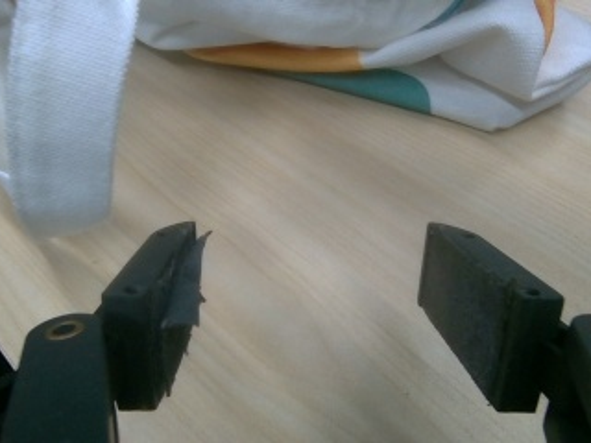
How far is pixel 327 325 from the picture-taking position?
12.7cm

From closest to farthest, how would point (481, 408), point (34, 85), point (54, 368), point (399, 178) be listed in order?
1. point (54, 368)
2. point (34, 85)
3. point (481, 408)
4. point (399, 178)

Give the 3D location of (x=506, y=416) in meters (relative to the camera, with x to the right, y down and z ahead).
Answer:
(0.059, 0.054, 0.114)

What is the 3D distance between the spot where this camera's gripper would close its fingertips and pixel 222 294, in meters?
0.037

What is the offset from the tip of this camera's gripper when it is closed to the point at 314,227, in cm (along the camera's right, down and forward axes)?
(0.4, -0.4, 3.1)

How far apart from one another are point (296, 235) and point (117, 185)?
74mm

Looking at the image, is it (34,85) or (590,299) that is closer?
(34,85)

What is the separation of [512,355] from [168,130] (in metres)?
0.145

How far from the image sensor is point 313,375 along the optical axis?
0.120 meters

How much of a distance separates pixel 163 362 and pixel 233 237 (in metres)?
0.075

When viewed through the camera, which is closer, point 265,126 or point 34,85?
point 34,85

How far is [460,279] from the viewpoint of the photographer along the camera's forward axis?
3.22 inches

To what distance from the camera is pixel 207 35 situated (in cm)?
16.6

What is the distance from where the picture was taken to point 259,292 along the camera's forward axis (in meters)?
0.132

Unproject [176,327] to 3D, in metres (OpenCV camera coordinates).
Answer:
(-0.022, 0.019, 0.072)

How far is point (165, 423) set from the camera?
0.114m

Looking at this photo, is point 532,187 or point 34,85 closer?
point 34,85

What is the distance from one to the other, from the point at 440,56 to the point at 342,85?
0.039 metres

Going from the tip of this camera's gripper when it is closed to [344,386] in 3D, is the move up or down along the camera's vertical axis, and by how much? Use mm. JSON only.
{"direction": "down", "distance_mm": 42}

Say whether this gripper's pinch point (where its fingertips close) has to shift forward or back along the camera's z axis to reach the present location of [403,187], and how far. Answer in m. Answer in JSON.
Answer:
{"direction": "forward", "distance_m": 0.038}

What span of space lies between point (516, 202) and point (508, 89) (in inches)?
1.60

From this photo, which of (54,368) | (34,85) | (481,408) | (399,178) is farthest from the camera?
(399,178)

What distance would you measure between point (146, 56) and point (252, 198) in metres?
0.097

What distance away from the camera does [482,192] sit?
5.84 inches

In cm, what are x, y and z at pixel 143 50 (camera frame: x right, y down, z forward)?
(-7.4, -8.3, 18.9)

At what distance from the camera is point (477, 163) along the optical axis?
155 mm

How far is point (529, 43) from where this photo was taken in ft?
0.448
